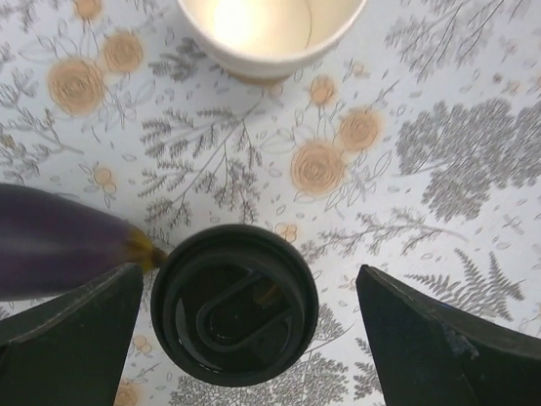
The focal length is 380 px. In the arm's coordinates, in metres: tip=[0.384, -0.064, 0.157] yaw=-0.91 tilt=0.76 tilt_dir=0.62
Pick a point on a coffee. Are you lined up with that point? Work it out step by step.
Coffee: at (270, 24)
Where the gripper would land if lowered straight down: (247, 256)
Error right in the image: about 0.017 m
Error up in the image: about 0.143 m
Image right, in the arm's axes = (cos(yaw), sin(yaw)) = (cos(-0.91), sin(-0.91)) = (0.614, -0.790)
Image up, in the arm's axes = (-sin(yaw), cos(yaw)) = (0.790, 0.614)
Move = error right * image right + error up * image up = 0.017 * (0.614, -0.790) + 0.143 * (0.790, 0.614) = (0.123, 0.074) m
Goal = tip + move = (0.384, -0.064) + (0.123, 0.074) = (0.507, 0.010) m
Length of the move = sqrt(0.123^2 + 0.074^2) = 0.144 m
Lined up (within 0.02 m)? 0.144 >= 0.02, so no
